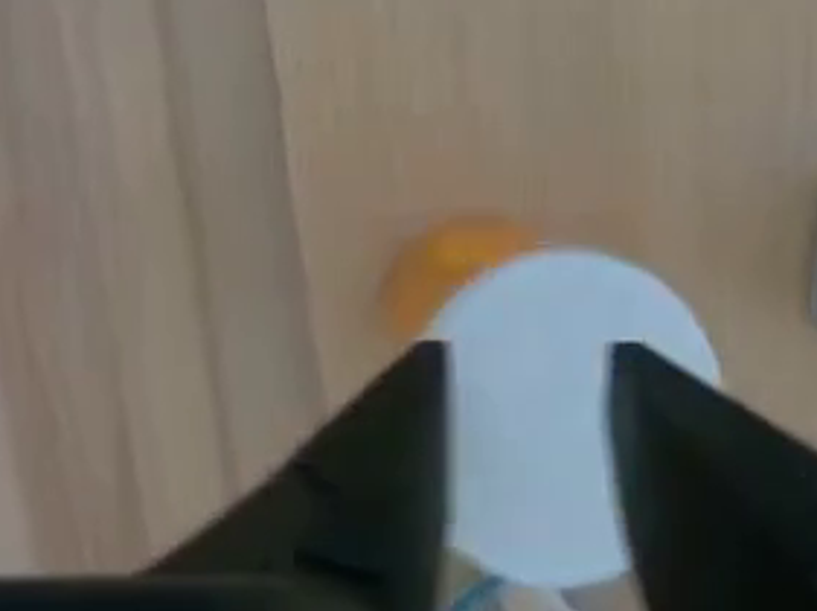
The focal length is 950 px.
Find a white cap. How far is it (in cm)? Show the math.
Location: (530, 324)
Endpoints: (475, 560), (617, 260)
Span in pixels = sqrt((617 - 475)^2 + (560 - 260)^2) = 332 px
Physical span: about 4.3 cm
Distance from the camera = focal length * physical span / span in pixels = 950 * 4.3 / 332 = 12.3 cm
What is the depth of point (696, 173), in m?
0.195
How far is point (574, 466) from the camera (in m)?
0.124
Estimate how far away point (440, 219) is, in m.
0.188
